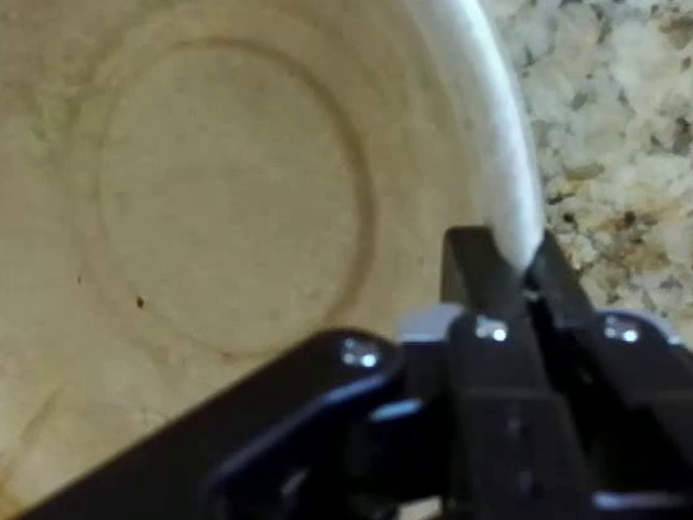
[request] How distant is the beige bowl seen at (204, 176) from the surface at (514, 176)?
[reply] 10.7 cm
[request] distance the surface at (401, 173) and the surface at (469, 1)
[reply] 7.0 cm
[request] Find the distance between the beige bowl seen at (204, 176) and the camera.
[reply] 24.4 cm
[request] Say the depth of the surface at (401, 173).
[reply] 22.1 cm
[request] Work out how far the surface at (499, 12) is from the camera's viewpoint.
[reply] 23.6 cm
[request] Distance from camera: which is greater, the surface at (324, 206) or the surface at (469, 1)?
[reply] the surface at (324, 206)
[request] Tell me the distance from the viewpoint to the surface at (514, 176).
[reply] 16.0 cm
[request] the surface at (220, 152) further than 20 cm from cam
(Y/N)
[reply] Y
